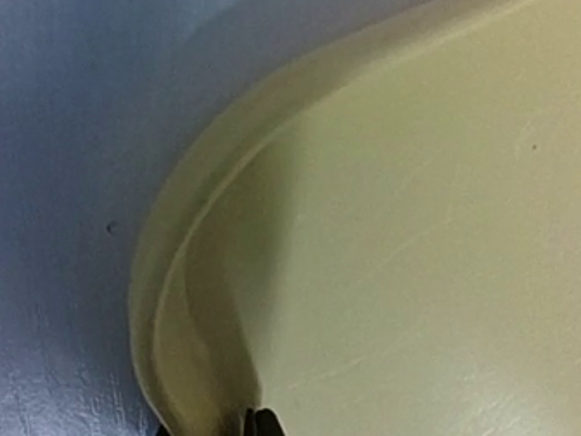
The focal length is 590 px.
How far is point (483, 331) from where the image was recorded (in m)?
0.125

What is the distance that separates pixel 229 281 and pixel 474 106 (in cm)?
4.7

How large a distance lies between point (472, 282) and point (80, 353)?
0.074 meters

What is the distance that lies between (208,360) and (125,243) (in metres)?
0.027

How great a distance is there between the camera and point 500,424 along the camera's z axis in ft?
0.518

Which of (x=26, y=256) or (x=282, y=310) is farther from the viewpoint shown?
(x=282, y=310)

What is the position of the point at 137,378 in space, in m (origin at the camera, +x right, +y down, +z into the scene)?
(-0.023, 0.025, 0.088)

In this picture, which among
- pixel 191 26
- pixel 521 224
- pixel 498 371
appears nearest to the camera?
pixel 191 26

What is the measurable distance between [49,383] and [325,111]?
0.057m

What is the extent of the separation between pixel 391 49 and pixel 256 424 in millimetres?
60

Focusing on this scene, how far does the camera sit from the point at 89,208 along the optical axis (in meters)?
0.070

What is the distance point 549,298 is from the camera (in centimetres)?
13.2

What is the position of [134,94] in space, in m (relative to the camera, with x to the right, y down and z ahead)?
(-0.018, -0.014, 0.065)

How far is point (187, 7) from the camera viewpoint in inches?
2.47

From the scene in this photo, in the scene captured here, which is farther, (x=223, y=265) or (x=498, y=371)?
(x=498, y=371)

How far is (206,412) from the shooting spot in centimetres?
9.7

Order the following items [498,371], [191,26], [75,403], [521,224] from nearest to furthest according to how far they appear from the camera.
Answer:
[191,26], [75,403], [521,224], [498,371]

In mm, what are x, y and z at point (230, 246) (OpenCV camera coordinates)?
(-8, 4, 82)

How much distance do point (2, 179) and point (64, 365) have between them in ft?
0.104

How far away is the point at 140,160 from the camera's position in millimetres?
70

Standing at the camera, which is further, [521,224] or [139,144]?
[521,224]

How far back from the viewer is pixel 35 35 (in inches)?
2.24

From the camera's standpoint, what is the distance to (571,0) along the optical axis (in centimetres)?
8.9
